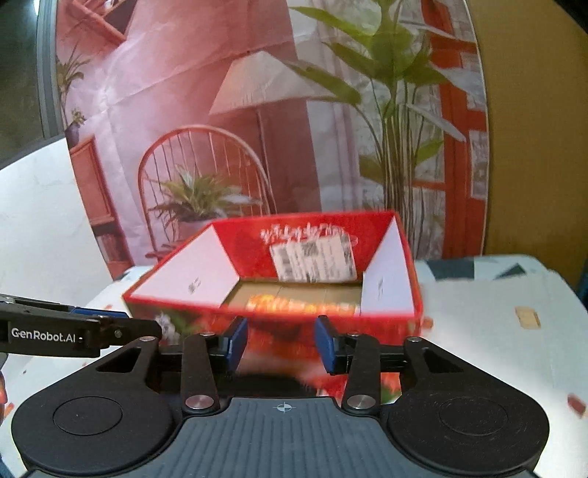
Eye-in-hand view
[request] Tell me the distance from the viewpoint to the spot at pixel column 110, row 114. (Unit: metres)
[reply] 0.631
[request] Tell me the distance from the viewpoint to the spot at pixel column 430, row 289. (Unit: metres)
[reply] 0.404
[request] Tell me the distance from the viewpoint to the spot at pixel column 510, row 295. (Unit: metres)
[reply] 0.334
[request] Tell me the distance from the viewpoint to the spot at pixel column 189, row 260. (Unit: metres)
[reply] 0.404
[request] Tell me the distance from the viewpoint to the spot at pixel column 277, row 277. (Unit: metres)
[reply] 0.480
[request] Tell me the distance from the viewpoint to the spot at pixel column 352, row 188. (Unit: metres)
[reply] 0.584
